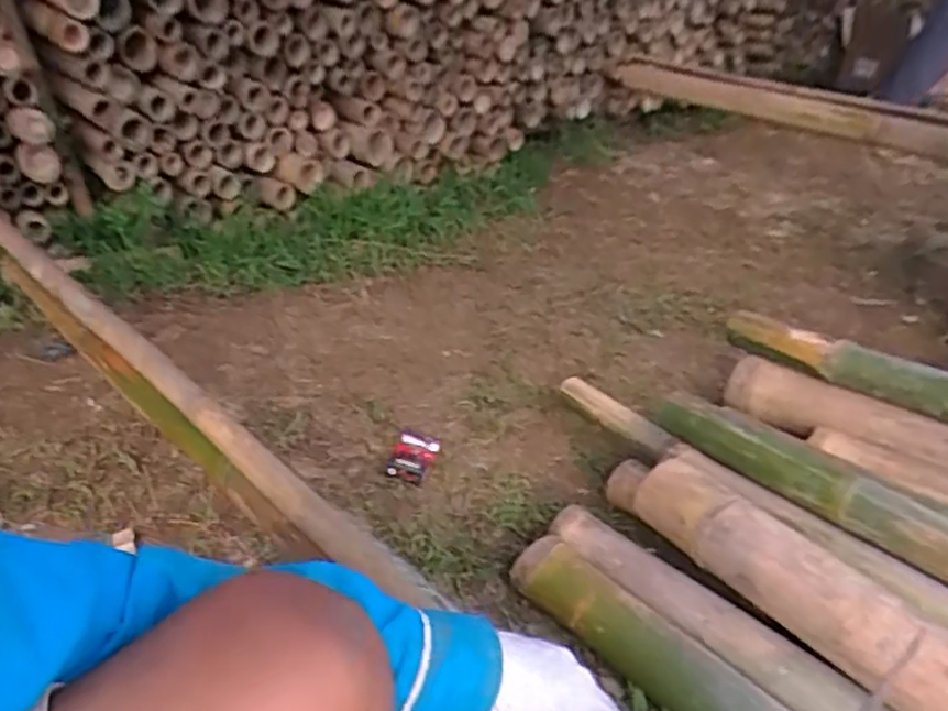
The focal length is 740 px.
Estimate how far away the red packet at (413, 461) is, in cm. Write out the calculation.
Edges: (423, 435), (404, 481)
Physical span ~ 7.5 cm
Span in pixels = sqrt((423 - 404)**2 + (481 - 435)**2) = 50 px
Distance = focal length * physical span / span in pixels = 740 * 7.5 / 50 = 111.0 cm
